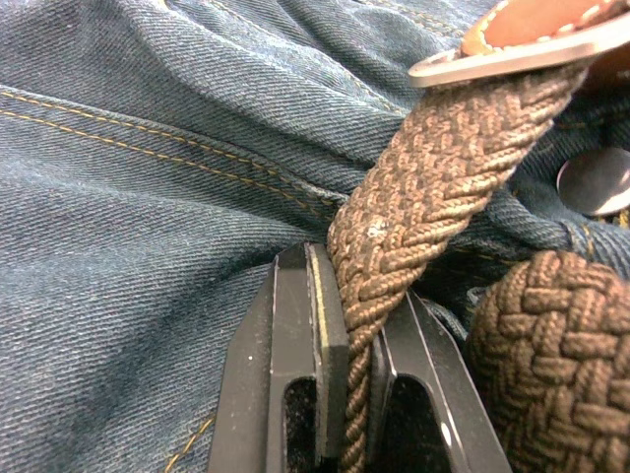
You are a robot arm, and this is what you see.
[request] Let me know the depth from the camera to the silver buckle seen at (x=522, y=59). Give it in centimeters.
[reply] 5.7 cm, roughly.
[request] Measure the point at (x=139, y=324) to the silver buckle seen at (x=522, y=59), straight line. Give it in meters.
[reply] About 0.079 m, straight-line.
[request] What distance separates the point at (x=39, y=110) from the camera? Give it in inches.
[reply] It's about 4.1 in away.
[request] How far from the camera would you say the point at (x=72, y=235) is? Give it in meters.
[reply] Approximately 0.087 m.
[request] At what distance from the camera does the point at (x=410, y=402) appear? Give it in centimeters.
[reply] I'd estimate 5.7 cm.
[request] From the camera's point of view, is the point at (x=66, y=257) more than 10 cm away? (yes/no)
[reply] no
